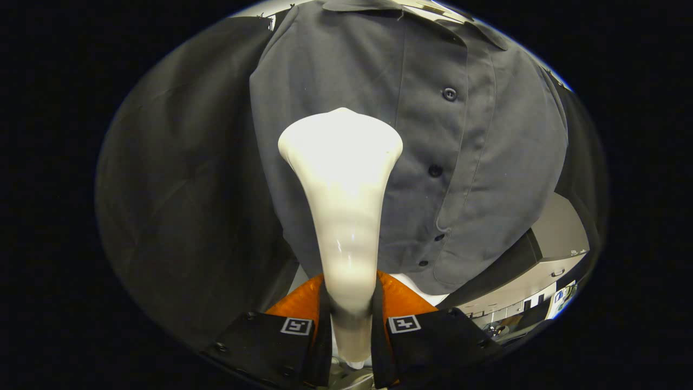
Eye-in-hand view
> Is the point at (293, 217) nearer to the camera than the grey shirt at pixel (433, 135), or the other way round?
The grey shirt at pixel (433, 135).
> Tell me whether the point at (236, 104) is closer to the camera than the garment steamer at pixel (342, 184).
No.
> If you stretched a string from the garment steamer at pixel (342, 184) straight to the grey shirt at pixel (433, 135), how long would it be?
12.5cm.
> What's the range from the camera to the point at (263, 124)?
16.5cm.
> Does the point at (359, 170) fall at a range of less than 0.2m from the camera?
Yes.
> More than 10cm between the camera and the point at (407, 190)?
Yes.
